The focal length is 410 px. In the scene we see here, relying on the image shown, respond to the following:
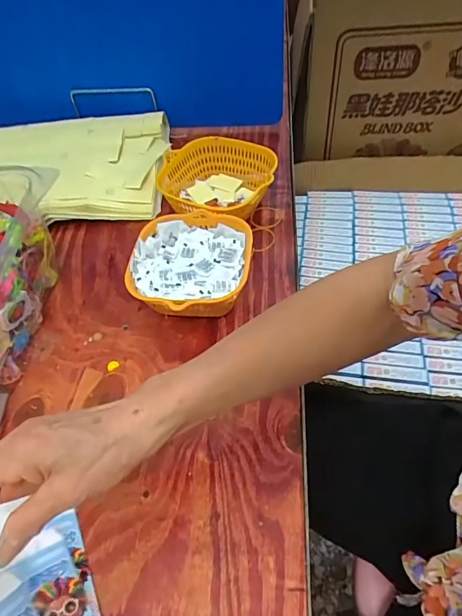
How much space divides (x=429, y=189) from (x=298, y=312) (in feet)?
2.213

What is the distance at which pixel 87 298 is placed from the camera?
526 mm

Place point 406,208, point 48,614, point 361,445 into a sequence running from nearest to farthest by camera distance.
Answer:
point 48,614
point 361,445
point 406,208

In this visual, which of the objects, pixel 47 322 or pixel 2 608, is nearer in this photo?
pixel 2 608

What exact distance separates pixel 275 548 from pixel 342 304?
0.213m

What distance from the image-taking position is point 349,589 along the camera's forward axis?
83.6 cm

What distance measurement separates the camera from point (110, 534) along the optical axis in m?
0.363

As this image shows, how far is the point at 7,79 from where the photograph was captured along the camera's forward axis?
2.327 ft

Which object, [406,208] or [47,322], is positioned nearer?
[47,322]

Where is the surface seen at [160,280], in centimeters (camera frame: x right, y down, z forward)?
(-8.1, -3.1, 47.5)

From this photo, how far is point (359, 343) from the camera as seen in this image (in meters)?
0.323

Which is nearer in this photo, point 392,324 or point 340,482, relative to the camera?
point 392,324

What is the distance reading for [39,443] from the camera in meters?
0.264

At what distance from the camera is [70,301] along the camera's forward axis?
525mm

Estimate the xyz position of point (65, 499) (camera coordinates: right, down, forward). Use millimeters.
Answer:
(-106, 122, 263)

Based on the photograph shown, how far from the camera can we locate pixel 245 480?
14.83 inches

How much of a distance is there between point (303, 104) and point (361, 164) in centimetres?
17.1

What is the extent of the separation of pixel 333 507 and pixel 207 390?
0.411m

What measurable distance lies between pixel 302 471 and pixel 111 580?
18.5cm

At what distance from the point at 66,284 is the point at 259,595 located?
413mm

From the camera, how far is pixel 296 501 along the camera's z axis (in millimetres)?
364

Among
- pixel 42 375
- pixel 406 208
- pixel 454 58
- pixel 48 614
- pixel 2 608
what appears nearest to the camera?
pixel 2 608

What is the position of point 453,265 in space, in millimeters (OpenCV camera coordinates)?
(143, -28, 266)
